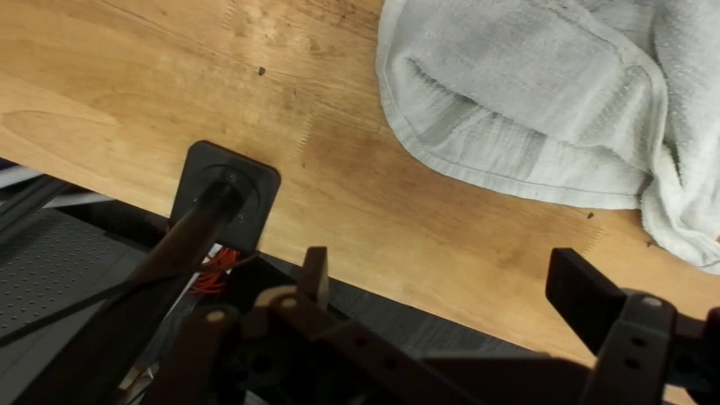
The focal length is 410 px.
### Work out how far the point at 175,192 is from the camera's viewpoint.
348 millimetres.

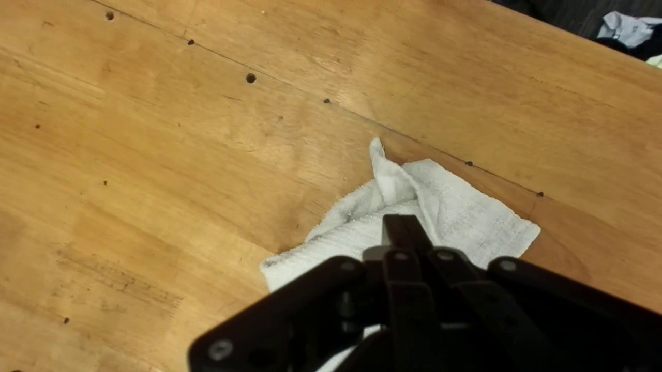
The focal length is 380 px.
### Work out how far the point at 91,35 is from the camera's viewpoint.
379 millimetres.

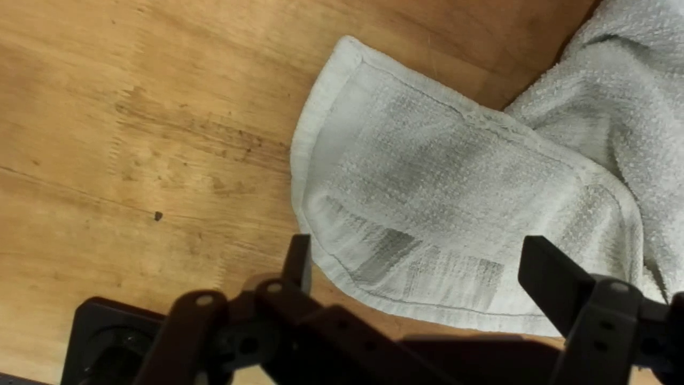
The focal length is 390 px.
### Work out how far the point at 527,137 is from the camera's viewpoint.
221 millimetres.

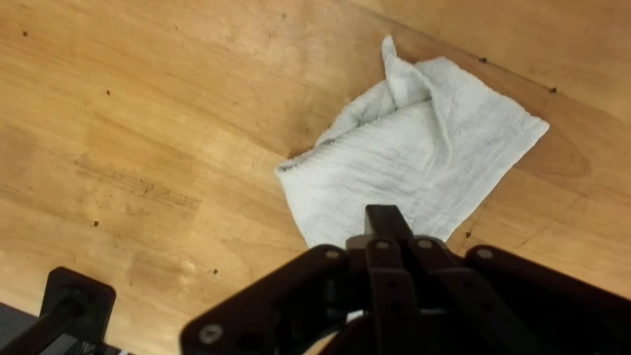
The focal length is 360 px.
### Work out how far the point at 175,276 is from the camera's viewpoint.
401 millimetres.

